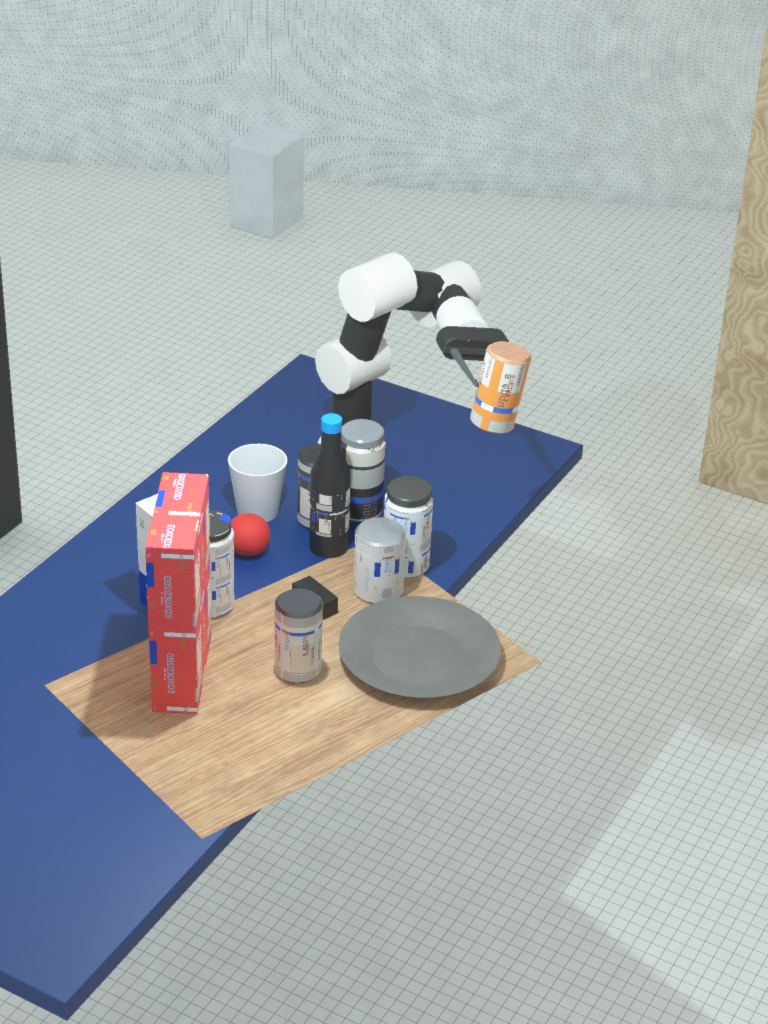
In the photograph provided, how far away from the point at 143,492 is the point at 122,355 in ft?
6.706

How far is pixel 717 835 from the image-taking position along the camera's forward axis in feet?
12.330

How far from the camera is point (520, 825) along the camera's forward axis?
148.11 inches

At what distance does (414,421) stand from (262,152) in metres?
2.406

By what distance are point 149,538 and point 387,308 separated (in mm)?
631

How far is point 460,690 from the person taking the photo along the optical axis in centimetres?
274.7

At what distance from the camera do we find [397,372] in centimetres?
512.1

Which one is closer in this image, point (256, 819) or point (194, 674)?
point (194, 674)

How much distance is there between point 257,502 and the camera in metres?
3.067

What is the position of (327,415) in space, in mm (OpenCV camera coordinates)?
(-83, -142, 2927)

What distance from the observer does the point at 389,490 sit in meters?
2.927

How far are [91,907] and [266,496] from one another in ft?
2.742

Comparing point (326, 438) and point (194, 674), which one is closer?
point (194, 674)

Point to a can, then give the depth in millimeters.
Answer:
[500,387], 2872 millimeters

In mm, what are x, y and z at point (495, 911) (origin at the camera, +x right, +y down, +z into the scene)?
(200, 717, 3577)

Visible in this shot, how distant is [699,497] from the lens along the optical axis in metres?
4.696

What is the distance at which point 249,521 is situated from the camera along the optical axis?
9.823ft

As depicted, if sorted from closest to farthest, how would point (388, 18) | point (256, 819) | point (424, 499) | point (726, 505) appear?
point (424, 499), point (256, 819), point (726, 505), point (388, 18)
